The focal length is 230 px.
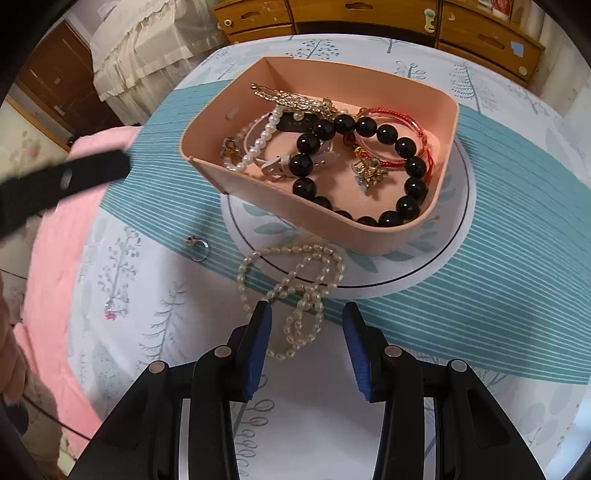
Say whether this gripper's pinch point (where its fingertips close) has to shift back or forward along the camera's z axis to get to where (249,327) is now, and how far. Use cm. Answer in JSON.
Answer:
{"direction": "back", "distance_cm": 3.1}

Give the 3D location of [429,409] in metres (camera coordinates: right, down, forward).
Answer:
(0.078, 0.098, 0.101)

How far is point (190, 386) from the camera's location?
0.210ft

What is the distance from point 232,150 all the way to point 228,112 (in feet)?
0.125

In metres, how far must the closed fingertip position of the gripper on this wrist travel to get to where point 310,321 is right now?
0.006

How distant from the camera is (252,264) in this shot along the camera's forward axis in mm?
149

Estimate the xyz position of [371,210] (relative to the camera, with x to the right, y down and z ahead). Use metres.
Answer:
(0.043, -0.028, 0.141)

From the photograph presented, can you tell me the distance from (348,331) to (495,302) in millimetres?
107

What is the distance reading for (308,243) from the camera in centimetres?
14.6

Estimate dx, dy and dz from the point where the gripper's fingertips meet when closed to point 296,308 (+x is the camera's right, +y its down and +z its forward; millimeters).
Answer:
(-7, -3, 7)

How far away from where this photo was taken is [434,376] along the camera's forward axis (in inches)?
2.48

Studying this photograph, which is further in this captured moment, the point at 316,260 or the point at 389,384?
the point at 316,260

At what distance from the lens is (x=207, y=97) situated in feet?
0.750

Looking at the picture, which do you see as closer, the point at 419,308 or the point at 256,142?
the point at 419,308

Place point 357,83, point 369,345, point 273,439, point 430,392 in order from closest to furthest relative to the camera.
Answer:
point 430,392, point 369,345, point 273,439, point 357,83

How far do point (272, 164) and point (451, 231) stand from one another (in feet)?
0.424

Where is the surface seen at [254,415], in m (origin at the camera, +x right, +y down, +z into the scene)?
(-0.034, 0.110, 0.121)

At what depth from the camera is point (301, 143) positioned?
0.131 meters

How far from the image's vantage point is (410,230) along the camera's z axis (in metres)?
0.095

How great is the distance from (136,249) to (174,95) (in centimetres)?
27.6

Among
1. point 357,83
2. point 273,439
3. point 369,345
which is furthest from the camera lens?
point 357,83

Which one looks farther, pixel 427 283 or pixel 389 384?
pixel 427 283

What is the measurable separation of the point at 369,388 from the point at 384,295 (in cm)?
7.2

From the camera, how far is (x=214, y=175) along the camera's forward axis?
137 millimetres

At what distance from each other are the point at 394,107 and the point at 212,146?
0.506 ft

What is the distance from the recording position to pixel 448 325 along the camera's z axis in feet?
0.373

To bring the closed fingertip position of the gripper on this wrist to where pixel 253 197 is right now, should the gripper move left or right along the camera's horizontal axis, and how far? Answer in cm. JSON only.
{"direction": "left", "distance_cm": 3.4}
